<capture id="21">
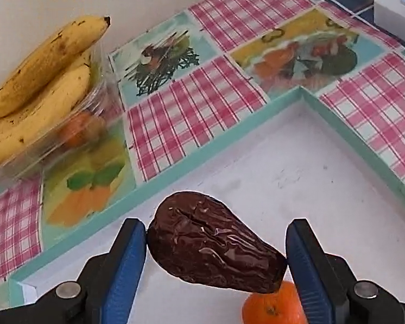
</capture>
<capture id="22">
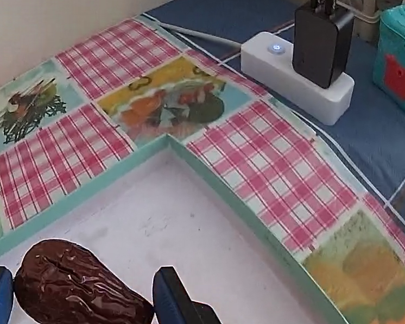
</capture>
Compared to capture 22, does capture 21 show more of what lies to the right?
No
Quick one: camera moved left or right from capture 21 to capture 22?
Right
